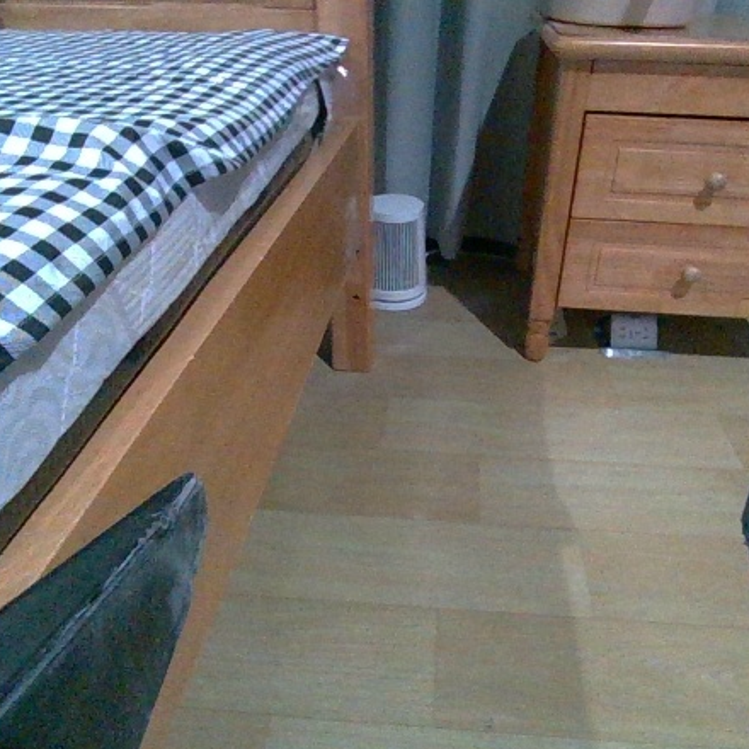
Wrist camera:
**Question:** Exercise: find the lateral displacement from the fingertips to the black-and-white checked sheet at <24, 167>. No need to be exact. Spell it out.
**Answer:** Two hundred thirteen millimetres left

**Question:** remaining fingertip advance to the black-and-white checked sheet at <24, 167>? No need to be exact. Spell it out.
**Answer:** Two hundred eighty-two millimetres

